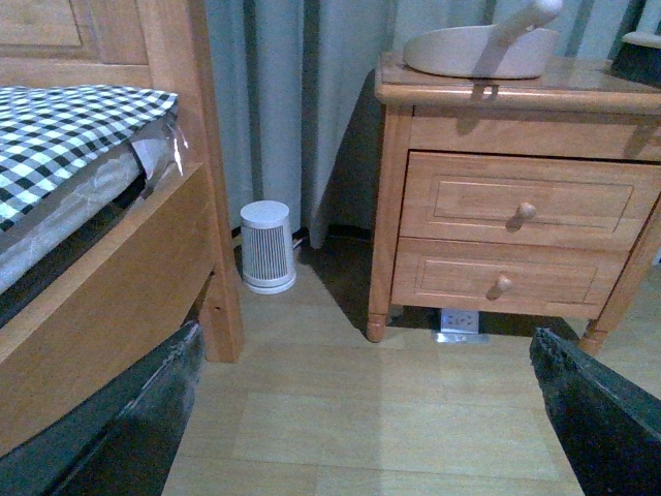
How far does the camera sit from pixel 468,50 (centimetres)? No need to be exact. 56 cm.
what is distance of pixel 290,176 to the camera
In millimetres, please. 960 mm.
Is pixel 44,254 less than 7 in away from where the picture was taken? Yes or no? No.
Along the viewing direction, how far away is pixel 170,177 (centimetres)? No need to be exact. 51 cm.
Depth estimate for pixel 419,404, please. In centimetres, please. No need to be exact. 73 cm.
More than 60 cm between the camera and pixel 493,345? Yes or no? Yes.
